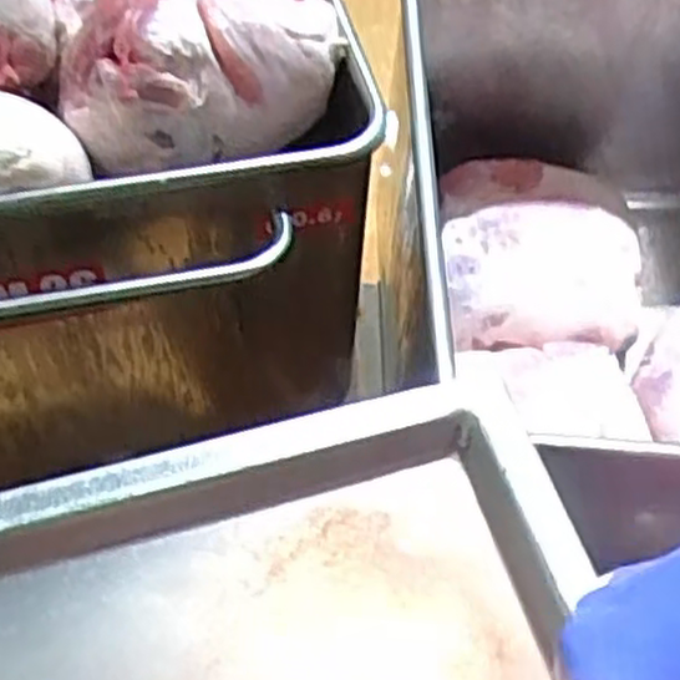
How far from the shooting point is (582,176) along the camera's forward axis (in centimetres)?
137.4

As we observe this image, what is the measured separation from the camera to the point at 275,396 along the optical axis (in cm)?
125.6

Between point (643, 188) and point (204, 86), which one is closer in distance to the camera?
point (204, 86)

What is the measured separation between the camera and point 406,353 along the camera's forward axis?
1.048 metres

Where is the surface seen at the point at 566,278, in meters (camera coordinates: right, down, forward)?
(0.308, -0.084, 1.320)

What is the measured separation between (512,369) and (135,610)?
72.2 centimetres

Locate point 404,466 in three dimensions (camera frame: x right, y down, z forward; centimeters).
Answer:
(3.9, 7.8, 58.7)

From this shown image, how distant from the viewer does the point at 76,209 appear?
85.2 cm

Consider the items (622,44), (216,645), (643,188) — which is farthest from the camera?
(643,188)

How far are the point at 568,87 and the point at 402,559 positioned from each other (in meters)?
0.936

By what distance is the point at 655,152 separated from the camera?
140.2 cm

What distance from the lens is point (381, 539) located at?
1.858ft

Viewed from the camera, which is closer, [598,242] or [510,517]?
[510,517]

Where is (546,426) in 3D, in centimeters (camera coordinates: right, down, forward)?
(24.2, 10.2, 113.2)

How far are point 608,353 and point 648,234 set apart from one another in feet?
1.113

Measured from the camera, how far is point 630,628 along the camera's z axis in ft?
1.020

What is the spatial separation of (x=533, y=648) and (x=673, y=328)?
812 mm

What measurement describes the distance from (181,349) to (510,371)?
0.394m

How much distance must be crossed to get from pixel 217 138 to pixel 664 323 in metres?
0.700

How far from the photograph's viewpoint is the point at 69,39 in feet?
3.033

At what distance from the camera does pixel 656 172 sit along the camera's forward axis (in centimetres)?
143.1

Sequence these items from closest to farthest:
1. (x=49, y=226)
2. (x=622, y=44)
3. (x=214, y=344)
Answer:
(x=49, y=226), (x=214, y=344), (x=622, y=44)
